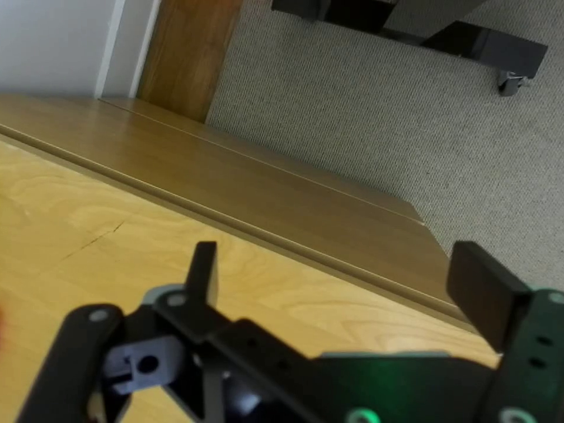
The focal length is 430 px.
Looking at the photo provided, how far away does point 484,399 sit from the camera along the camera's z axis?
7.6 cm

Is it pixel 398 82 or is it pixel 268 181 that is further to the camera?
pixel 398 82

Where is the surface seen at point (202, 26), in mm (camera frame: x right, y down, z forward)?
(-218, -509, 1175)

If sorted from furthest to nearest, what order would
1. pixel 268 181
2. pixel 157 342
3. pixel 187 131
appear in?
pixel 187 131, pixel 268 181, pixel 157 342

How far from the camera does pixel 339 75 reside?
1.16 meters

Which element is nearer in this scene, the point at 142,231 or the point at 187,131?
the point at 142,231

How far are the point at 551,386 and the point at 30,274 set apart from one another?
594 mm

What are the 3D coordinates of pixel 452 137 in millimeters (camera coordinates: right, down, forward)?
(439, -192, 1159)

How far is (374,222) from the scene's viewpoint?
2.565 feet

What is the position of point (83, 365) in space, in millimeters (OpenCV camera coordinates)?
(-41, 32, 87)

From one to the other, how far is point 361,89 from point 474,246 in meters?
1.07

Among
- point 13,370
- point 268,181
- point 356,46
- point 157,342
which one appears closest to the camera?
point 157,342

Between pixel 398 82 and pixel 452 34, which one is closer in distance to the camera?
pixel 452 34

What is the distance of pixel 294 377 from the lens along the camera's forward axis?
0.08 meters

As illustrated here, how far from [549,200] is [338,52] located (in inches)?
26.10

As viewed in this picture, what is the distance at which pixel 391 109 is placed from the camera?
1162 mm

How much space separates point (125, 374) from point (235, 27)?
1191 mm

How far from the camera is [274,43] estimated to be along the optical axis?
3.813 ft

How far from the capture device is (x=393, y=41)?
1122 mm

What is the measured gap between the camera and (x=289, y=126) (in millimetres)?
1205

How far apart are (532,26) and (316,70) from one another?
51.3 centimetres

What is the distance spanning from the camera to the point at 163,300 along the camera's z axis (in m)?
0.11

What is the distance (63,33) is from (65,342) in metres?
0.90
